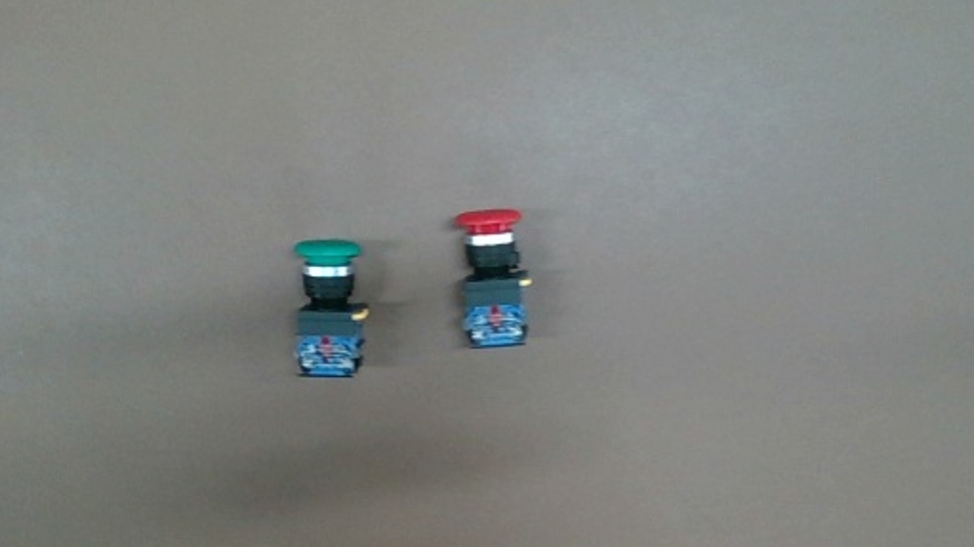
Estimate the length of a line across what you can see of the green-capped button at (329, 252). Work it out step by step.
True size ≈ 3.6 cm
Opposite edges: (296, 252), (361, 252)
Size in the image = 361 - 296 = 65 px
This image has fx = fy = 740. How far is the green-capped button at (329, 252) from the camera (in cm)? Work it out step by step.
Depth = focal length * true size / size in the image = 740 * 3.6 / 65 = 41.0 cm
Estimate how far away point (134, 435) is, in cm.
46.8
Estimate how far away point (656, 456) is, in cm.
47.5
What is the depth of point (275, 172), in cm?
43.6
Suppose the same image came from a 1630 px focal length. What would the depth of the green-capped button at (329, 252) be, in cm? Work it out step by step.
Depth = focal length * true size / size in the image = 1630 * 3.6 / 65 = 90.3 cm
